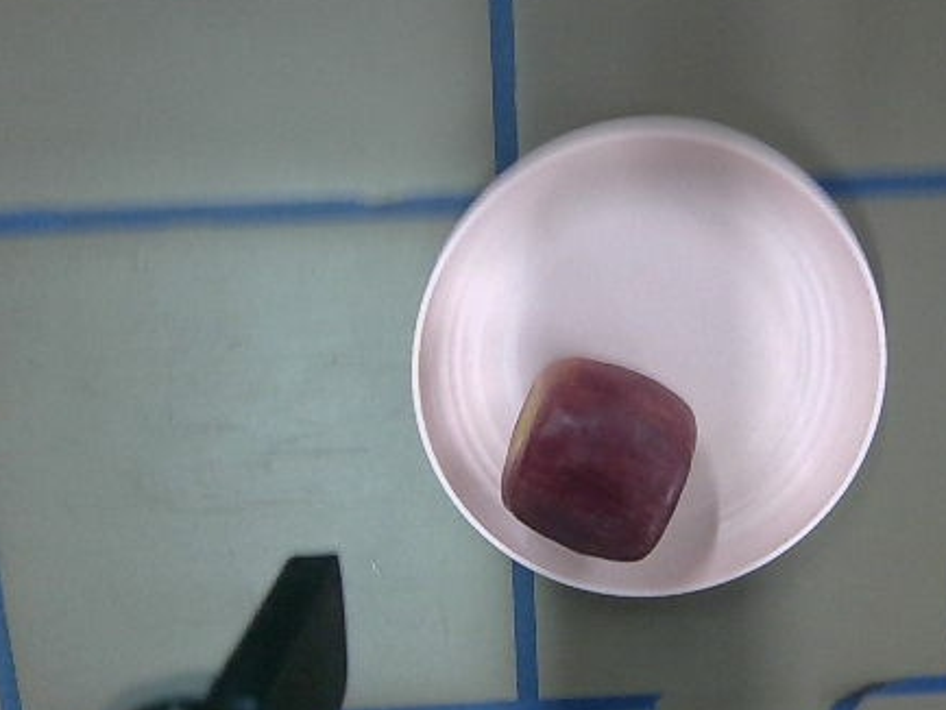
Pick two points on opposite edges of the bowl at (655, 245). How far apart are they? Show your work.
Actual span: about 19.7 cm
Edges: (413, 357), (886, 357)
Span in pixels = 886 - 413 = 473 px
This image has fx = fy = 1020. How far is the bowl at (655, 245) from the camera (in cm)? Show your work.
Distance from the camera = focal length * actual span / span in pixels = 1020 * 19.7 / 473 = 42.5 cm
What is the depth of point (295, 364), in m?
0.44
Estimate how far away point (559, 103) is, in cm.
42.6
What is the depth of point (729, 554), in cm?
44.9
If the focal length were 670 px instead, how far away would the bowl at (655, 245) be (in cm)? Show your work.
Distance from the camera = focal length * actual span / span in pixels = 670 * 19.7 / 473 = 27.9 cm
